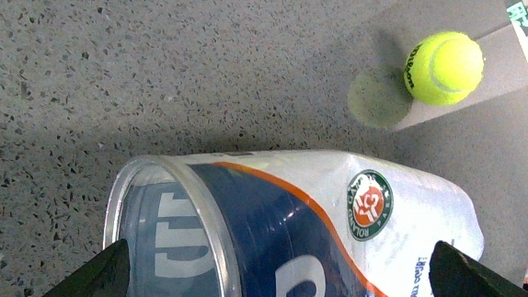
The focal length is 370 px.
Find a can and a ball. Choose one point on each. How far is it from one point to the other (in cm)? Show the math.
Can: pixel (276, 260), depth: about 10.7 cm
Ball: pixel (443, 67), depth: about 32.7 cm
Difference in the image plane: about 21.1 cm
Depth difference = 32.7 - 10.7 = 22.0 cm
Total distance = sqrt(difference in the image plane^2 + depth difference^2) = sqrt(21.1^2 + 22.0^2) = 30.5 cm
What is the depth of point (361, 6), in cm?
35.6
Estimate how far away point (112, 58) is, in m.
0.166
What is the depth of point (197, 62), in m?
0.198
